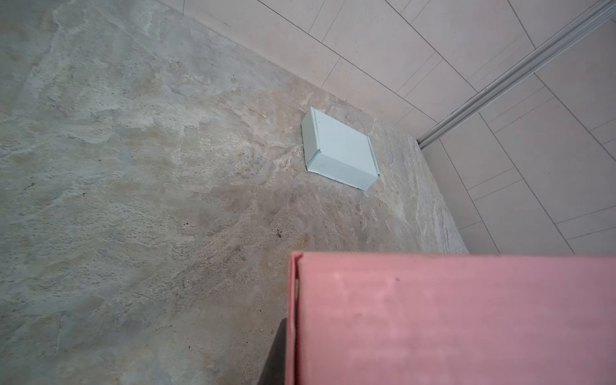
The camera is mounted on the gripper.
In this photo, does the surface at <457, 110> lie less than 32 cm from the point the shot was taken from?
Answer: No.
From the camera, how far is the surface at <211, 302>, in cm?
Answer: 21.9 cm.
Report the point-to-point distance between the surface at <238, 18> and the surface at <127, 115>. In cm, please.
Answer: 32.1 cm.
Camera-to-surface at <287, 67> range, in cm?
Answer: 52.2 cm.
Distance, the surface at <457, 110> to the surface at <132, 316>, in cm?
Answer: 93.5 cm.
